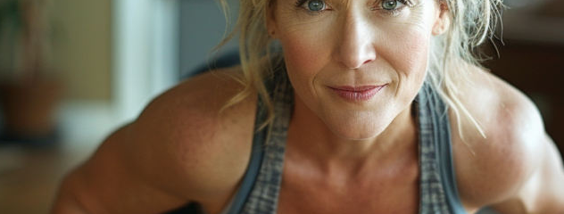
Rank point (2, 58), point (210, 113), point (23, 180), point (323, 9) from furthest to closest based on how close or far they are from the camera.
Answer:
point (2, 58) → point (23, 180) → point (210, 113) → point (323, 9)

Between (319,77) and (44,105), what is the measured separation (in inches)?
121

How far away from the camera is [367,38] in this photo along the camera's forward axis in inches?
31.6

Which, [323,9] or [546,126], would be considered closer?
[323,9]

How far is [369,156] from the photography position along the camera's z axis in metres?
1.02

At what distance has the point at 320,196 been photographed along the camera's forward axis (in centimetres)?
104

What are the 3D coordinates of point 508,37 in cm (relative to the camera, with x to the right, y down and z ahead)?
(89, -27, 272)

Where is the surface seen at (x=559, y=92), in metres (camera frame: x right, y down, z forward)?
(1.11, -0.06, 2.76)

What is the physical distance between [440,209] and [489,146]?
0.40ft

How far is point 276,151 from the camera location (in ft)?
3.27

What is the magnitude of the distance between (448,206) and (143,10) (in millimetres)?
3777

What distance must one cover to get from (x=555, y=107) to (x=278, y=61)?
6.72 feet

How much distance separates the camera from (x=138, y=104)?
184 inches

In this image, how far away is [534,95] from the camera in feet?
9.43

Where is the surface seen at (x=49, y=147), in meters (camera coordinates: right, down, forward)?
(-1.19, 0.21, 3.61)

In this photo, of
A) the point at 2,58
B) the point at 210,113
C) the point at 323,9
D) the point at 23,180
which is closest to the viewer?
the point at 323,9

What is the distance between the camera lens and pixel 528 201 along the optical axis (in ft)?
3.51

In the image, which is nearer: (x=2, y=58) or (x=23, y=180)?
(x=23, y=180)

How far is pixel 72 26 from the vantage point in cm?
412

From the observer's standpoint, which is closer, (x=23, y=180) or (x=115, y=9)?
(x=23, y=180)

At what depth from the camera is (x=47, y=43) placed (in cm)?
396

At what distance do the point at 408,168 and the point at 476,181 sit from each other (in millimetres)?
99

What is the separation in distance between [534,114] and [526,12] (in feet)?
7.41
